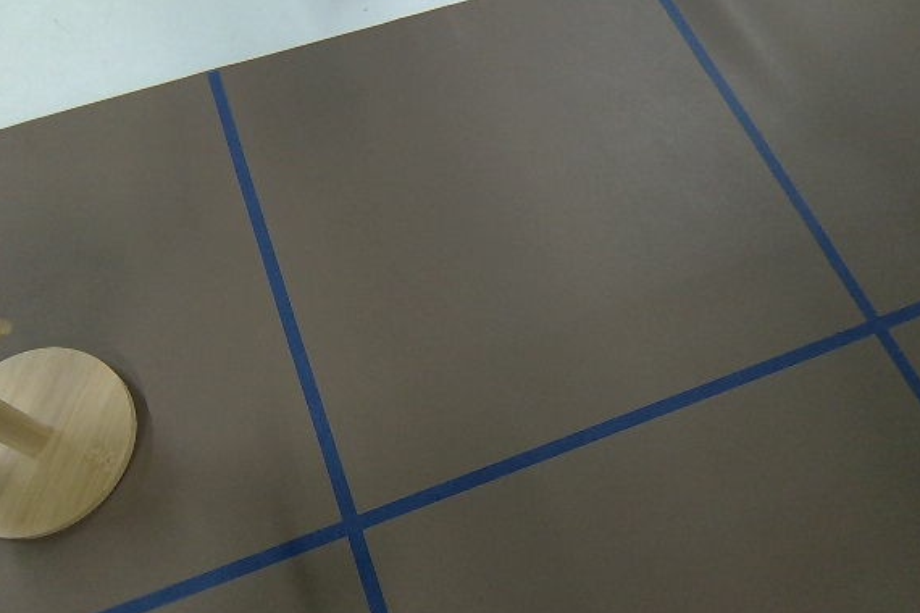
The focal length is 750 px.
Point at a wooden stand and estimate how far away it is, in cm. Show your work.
Pixel: (52, 408)
Endpoints: (39, 349), (39, 536)
Apparent size = 536 − 349 = 187 px
Real size ≈ 12.7 cm
Distance = focal length × real size / apparent size = 750 × 12.7 / 187 = 50.9 cm
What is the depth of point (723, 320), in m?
0.546
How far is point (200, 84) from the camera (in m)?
0.632
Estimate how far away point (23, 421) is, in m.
0.464
